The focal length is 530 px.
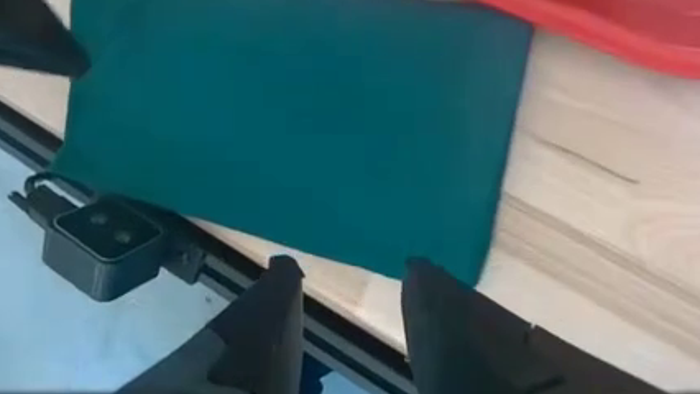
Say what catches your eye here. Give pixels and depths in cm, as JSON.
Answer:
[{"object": "cloth", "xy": [296, 112], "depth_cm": 24.9}]

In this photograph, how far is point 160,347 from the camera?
130.6 centimetres

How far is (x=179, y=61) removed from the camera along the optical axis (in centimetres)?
26.3

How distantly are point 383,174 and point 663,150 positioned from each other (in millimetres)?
109

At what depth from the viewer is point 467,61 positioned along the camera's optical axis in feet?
0.719

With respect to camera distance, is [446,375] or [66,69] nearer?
[446,375]

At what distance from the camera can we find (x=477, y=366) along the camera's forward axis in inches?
3.02

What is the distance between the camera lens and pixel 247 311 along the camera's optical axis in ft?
0.252

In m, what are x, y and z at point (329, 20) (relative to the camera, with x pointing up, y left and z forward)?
(0.079, 0.010, 0.234)

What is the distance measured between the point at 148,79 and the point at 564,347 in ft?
0.838

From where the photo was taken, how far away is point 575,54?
0.689 ft

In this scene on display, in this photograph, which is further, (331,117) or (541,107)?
(331,117)

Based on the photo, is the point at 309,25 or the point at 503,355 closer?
the point at 503,355

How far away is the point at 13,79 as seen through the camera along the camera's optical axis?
310mm

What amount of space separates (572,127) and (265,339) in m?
0.184

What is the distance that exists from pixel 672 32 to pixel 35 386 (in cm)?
183.5

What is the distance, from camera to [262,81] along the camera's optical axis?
9.87 inches

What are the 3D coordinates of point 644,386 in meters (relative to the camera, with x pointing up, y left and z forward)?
(-0.022, -0.034, 0.063)
